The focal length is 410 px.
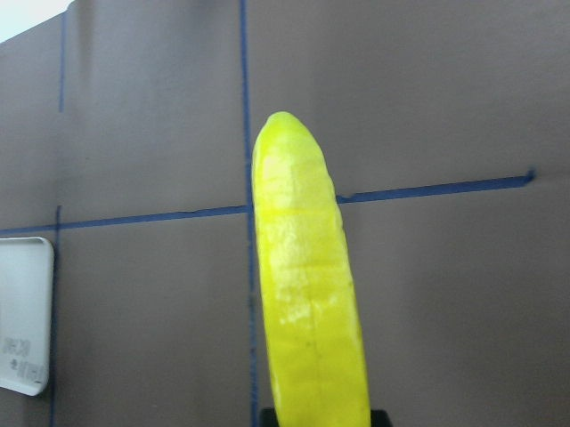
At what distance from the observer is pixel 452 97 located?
1.364 feet

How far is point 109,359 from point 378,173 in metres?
0.49

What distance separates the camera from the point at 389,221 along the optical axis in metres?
0.43

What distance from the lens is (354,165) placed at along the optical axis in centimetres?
46.0

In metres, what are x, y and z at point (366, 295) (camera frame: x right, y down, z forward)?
(0.086, 0.089, 0.440)

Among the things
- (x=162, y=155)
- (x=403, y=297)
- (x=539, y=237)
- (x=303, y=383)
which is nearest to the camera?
(x=303, y=383)

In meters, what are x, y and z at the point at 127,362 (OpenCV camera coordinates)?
(-0.231, 0.220, 0.602)

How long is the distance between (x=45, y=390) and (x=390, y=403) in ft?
1.93

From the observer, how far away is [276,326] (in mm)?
124

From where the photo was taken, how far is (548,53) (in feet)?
1.24

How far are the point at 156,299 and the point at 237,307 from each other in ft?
0.46

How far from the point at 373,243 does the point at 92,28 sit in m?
0.62

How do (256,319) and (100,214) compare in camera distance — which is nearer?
(256,319)

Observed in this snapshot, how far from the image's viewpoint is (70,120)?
0.72 metres

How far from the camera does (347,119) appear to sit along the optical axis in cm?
46.9

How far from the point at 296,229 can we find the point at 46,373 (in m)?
0.74

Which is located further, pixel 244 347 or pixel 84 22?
pixel 84 22

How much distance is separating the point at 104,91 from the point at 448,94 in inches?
21.46

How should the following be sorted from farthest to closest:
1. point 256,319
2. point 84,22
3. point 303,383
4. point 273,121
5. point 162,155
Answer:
1. point 84,22
2. point 162,155
3. point 256,319
4. point 273,121
5. point 303,383

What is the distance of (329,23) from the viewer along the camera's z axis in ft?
1.61

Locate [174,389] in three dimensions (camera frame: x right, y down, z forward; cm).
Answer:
(-15.1, 23.9, 55.5)

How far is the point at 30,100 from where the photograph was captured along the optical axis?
0.80m

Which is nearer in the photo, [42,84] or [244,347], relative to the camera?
[244,347]
